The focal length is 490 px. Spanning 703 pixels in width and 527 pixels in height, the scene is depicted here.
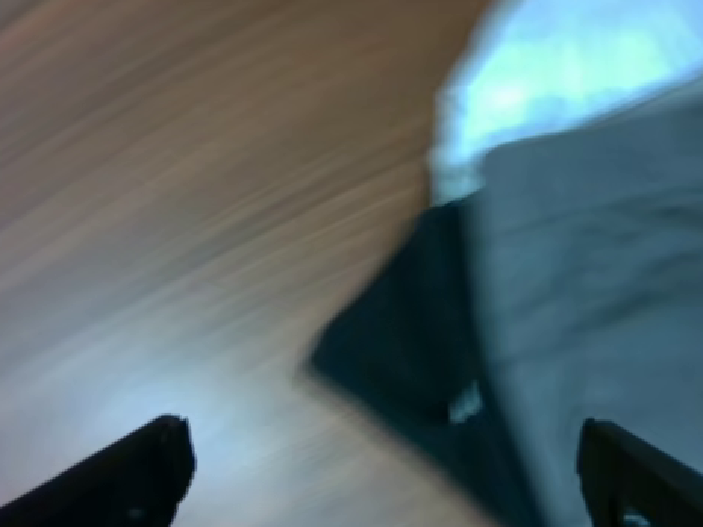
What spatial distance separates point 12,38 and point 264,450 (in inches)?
13.03

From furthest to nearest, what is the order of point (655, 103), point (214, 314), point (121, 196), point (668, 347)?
point (121, 196), point (214, 314), point (655, 103), point (668, 347)

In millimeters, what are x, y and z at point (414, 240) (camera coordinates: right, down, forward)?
(32, -12, 247)

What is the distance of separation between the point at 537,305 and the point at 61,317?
0.947 feet

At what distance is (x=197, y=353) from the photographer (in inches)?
11.55

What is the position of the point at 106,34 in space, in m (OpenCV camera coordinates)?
(-0.161, -0.152, 0.332)

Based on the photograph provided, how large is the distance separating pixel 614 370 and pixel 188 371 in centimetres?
22.8

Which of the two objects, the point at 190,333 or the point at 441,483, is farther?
the point at 190,333

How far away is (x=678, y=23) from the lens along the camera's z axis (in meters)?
0.22

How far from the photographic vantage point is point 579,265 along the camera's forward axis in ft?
0.72

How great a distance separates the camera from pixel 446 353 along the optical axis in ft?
0.78

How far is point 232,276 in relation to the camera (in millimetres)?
291

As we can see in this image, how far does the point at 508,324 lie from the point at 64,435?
0.911 feet

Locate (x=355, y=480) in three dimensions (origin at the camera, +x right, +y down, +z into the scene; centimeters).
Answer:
(0.2, 11.5, 26.0)

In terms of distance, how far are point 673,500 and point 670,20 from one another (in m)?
0.24

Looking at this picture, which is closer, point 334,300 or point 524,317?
point 524,317

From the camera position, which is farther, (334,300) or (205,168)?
(205,168)

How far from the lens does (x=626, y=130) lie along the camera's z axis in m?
0.23

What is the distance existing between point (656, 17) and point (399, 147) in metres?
0.14

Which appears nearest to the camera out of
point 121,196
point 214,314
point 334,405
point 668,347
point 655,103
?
point 668,347

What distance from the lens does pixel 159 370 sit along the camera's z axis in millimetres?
300

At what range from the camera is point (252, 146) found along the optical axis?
294 mm

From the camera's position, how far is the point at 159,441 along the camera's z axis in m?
0.09
